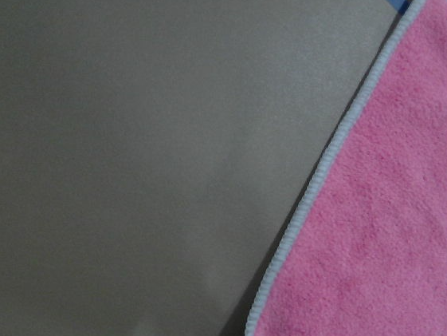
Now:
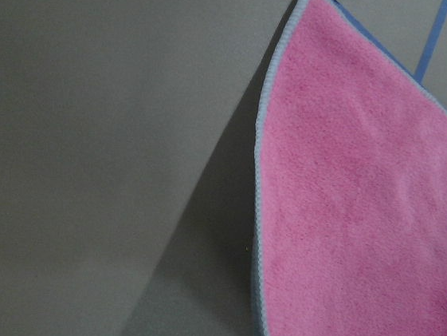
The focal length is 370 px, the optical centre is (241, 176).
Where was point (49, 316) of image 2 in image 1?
out of view
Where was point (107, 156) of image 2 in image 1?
[160, 211]
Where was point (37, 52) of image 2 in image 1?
[84, 81]
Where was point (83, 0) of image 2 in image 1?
[143, 20]
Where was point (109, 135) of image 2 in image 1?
[165, 185]
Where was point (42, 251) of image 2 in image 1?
[73, 333]
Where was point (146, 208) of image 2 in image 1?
[204, 279]
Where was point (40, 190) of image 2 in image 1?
[75, 254]
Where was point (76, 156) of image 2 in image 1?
[123, 212]
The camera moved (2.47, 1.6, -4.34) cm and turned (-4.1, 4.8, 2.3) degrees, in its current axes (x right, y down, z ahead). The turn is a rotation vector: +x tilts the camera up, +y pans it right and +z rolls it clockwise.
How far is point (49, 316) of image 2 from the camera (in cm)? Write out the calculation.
Same point in image 1: out of view, so can't triangulate
Depth by eye ≈ 18.5 cm
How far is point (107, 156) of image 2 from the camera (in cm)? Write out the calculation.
Same point in image 1: (160, 211)
Lens distortion: small
With the camera's turn undone = (160, 211) rotated by (4.1, -4.8, -2.3) degrees = (128, 189)
Disparity in y = 189 - 156 = 33 px
Pixels from centre = 189 - 176 = 13 px
Depth = (focal length × move down - pixels from centre × move ahead) / disparity = (370 × 1.6 - 13 × (-4.34)) / 33 = (592 - (-56.42)) / 33 = 648.42 / 33 = 19.6 cm
